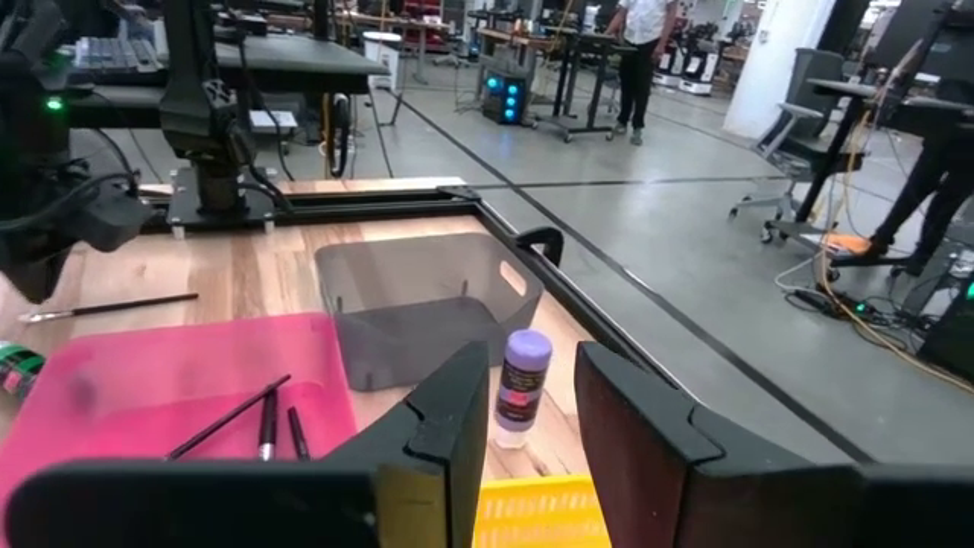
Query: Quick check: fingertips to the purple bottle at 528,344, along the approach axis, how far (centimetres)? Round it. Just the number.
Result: 22
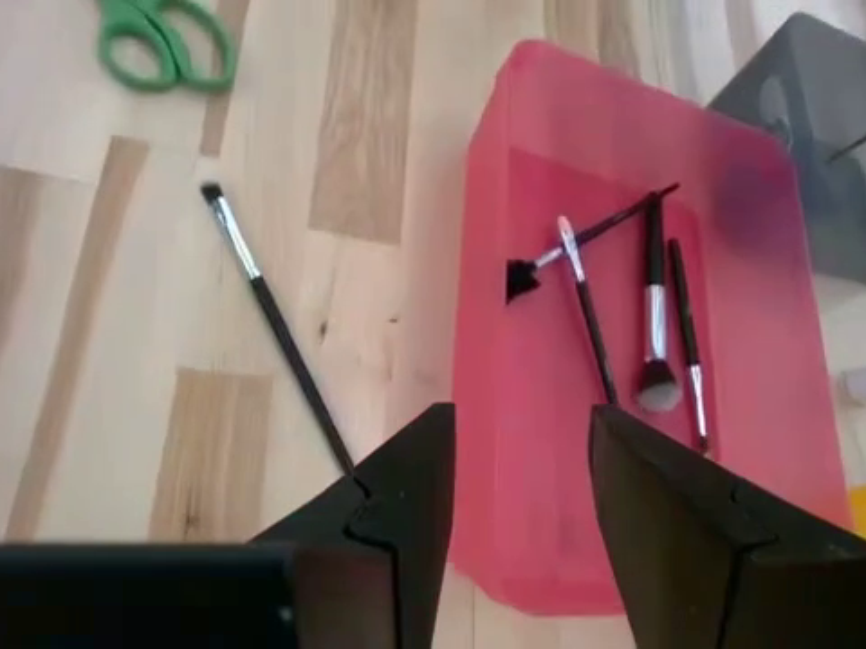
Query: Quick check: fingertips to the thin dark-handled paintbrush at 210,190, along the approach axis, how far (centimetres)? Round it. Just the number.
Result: 17
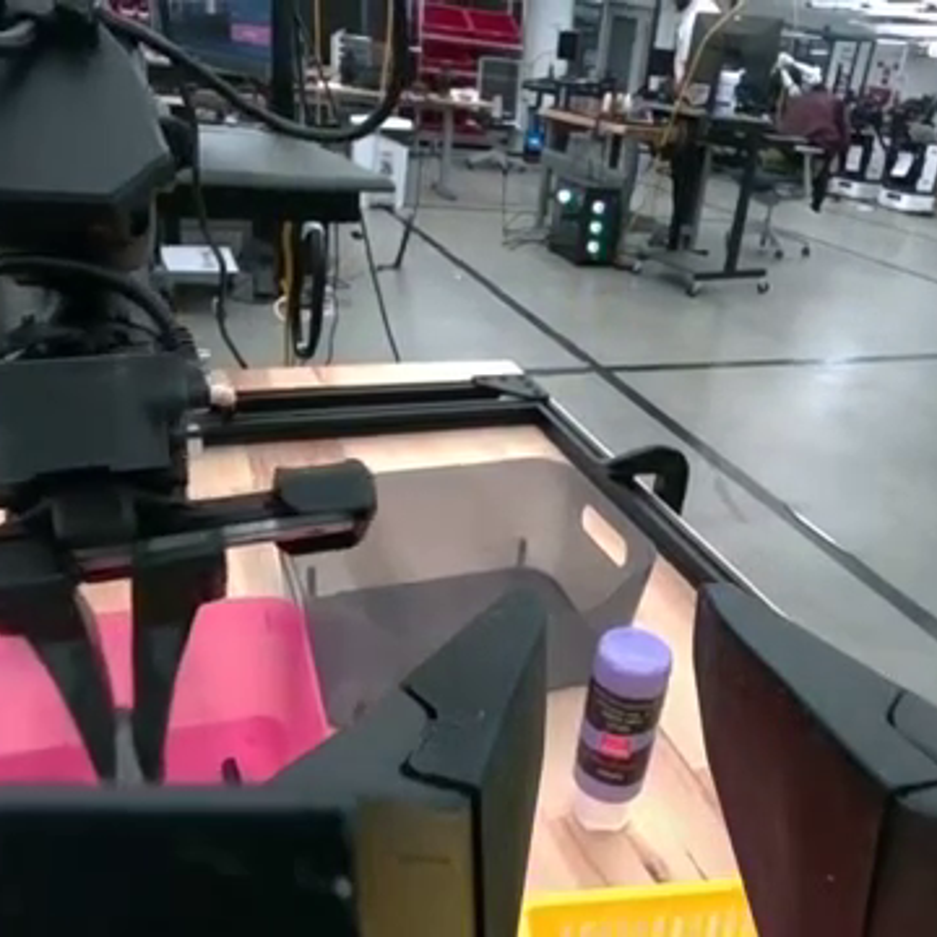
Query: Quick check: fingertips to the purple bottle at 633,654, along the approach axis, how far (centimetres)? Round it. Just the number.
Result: 21
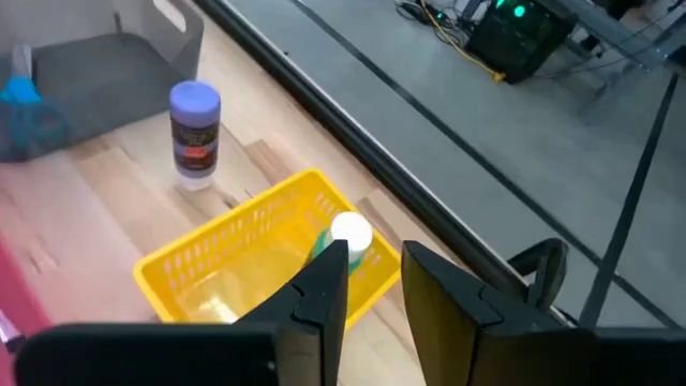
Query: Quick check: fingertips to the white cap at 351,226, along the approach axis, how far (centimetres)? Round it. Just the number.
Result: 10
